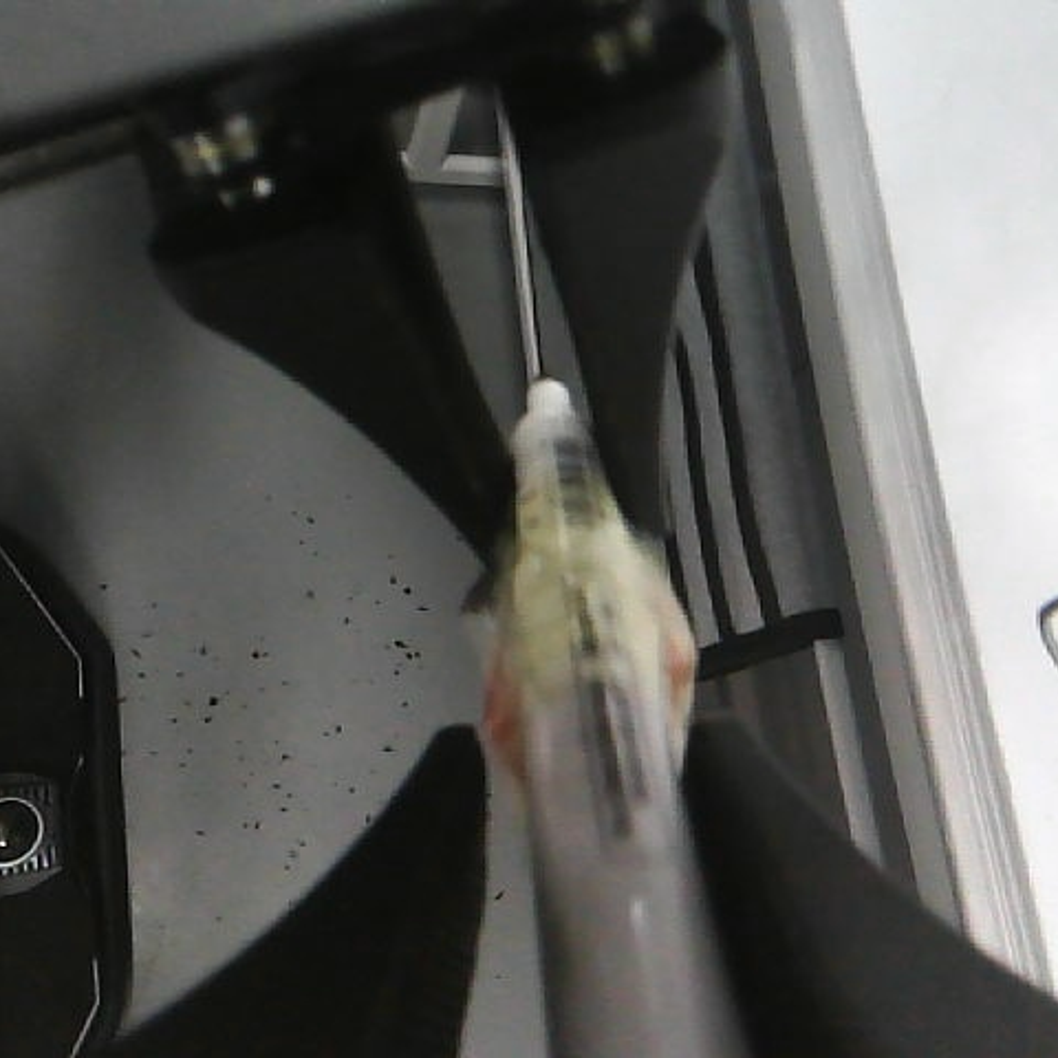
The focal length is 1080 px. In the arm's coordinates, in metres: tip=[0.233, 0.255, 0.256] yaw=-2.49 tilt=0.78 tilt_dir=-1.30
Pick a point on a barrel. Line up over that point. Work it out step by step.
Barrel: at (583, 640)
Where the gripper would land: (597, 799)
Error right in the image ≈ -0.005 m
Error up in the image ≈ 0.015 m
Image right, in the arm's axes = (cos(yaw), sin(yaw)) = (cos(-2.49), sin(-2.49)) = (-0.795, -0.606)
Image up, in the arm's axes = (-sin(yaw), cos(yaw)) = (0.606, -0.795)
Move = error right * image right + error up * image up = -0.005 * (-0.795, -0.606) + 0.015 * (0.606, -0.795) = (0.013, -0.009) m
New position = tip + move = (0.233, 0.255) + (0.013, -0.009) = (0.246, 0.246) m
Distance to move = sqrt(0.013^2 + (-0.009)^2) = 0.016 m
Lined up before the move (within 0.02 m)? 0.016 < 0.02, so yes
